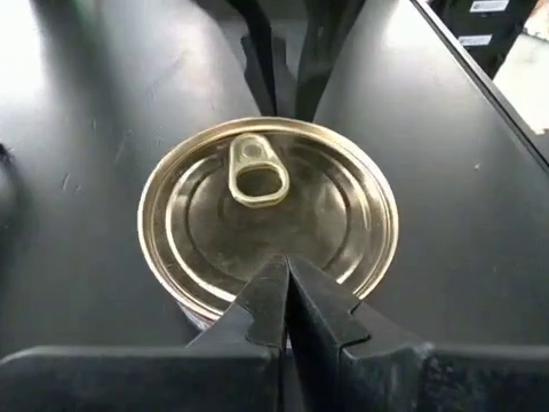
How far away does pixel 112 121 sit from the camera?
0.697 feet

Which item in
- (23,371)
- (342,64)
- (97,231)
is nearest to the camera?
(23,371)

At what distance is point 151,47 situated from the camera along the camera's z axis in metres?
0.263

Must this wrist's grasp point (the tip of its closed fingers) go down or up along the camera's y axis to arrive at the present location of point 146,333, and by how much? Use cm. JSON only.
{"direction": "down", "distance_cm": 2.9}

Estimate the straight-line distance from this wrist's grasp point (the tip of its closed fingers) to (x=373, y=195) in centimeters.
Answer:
4.3

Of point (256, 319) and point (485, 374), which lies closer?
point (485, 374)

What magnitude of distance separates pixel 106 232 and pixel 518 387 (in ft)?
0.539

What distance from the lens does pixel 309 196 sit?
13.4 centimetres

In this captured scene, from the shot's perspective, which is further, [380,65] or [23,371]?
[380,65]

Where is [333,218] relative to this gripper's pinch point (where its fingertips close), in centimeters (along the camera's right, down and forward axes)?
(1.6, -1.6, 2.0)

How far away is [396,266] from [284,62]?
97 millimetres

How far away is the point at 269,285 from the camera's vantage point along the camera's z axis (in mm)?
81

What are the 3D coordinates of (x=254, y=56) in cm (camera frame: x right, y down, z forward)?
(-0.8, -5.5, 13.7)

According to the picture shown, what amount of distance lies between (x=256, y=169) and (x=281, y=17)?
5.2 centimetres

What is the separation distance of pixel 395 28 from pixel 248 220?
9.40 inches

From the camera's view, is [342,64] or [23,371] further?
[342,64]

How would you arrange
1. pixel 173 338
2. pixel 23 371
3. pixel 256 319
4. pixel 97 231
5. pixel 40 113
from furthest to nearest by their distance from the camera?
pixel 40 113 → pixel 97 231 → pixel 173 338 → pixel 256 319 → pixel 23 371

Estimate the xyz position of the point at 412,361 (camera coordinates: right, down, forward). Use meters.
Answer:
(0.014, 0.016, 0.038)

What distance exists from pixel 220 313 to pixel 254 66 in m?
0.090

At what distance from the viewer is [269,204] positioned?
0.434 ft

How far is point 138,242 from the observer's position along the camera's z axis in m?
0.164

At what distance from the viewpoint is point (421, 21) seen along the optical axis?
300 mm

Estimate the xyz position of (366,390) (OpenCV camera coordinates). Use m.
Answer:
(0.012, 0.025, 0.050)

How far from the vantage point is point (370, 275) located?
4.62 inches

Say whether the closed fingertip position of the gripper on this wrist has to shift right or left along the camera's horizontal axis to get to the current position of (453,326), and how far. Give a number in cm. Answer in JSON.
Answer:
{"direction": "right", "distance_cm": 6.6}

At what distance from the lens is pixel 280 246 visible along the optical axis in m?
0.126

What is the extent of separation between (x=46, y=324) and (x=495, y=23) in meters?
0.591
